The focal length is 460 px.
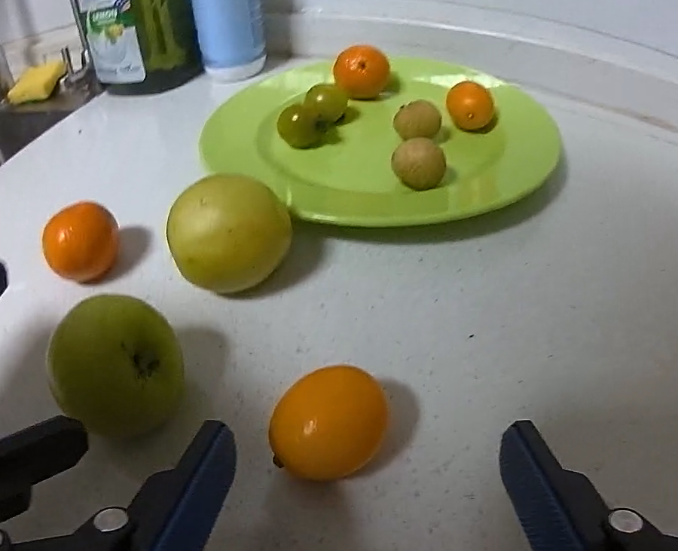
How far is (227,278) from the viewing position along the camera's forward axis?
0.180 m

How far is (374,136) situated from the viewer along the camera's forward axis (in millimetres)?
285

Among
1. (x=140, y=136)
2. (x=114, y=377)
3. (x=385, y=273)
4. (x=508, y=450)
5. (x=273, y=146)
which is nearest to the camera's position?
(x=508, y=450)

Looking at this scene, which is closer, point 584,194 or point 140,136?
point 584,194

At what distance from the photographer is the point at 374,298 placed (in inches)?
7.70

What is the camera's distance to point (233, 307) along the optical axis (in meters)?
0.198

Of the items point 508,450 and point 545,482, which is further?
point 508,450

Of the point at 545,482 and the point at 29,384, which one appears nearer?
the point at 545,482

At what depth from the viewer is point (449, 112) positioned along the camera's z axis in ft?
0.925

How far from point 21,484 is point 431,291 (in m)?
0.168

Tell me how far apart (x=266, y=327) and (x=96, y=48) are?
0.371m

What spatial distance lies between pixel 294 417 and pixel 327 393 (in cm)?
1.2

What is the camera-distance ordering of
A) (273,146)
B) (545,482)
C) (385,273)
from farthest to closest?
1. (273,146)
2. (385,273)
3. (545,482)

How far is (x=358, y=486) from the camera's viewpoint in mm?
138

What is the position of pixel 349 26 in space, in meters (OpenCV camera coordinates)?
(0.007, -0.232, 0.389)

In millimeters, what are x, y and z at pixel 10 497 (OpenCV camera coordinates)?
(-85, 54, 86)

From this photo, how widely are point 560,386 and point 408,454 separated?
0.064 m

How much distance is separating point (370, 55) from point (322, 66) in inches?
2.24

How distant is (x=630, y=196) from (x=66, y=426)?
0.300m

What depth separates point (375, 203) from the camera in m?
0.220

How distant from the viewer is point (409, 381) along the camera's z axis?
16.6cm

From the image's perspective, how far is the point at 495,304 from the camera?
0.189m

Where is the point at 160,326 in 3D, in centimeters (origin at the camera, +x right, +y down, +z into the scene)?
(-6.1, 1.7, 14.8)
